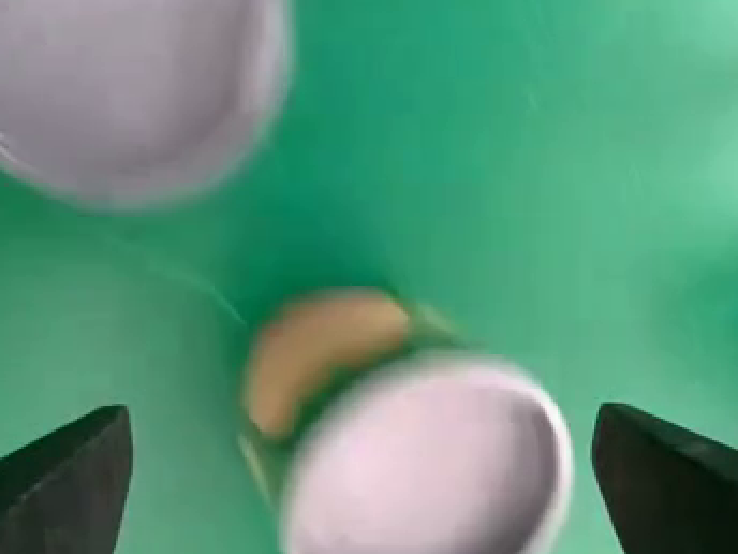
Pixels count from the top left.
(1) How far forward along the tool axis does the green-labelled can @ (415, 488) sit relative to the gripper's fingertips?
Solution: Estimated 0.036 metres.
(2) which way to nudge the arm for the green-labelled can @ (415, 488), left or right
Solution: Confirmed: right.
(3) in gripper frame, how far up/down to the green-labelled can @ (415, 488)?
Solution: It's 0.032 metres down in the gripper's frame.
